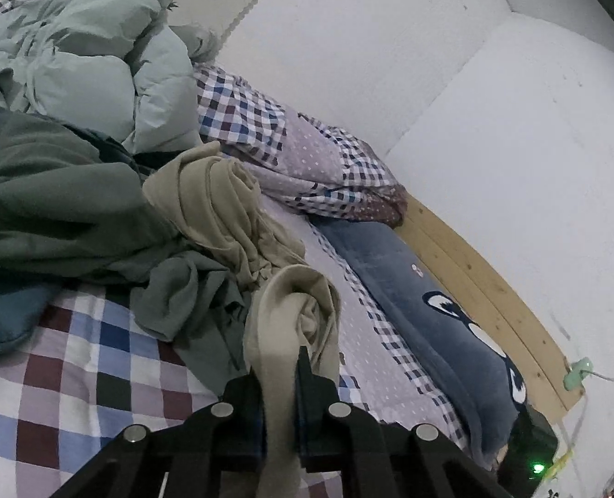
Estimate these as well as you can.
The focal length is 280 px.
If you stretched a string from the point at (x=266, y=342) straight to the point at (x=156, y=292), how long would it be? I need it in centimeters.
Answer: 11.8 cm
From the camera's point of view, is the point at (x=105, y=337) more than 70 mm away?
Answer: yes
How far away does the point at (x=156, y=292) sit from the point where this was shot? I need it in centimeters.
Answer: 18.2 cm
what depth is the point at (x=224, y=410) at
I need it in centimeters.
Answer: 7.1 cm
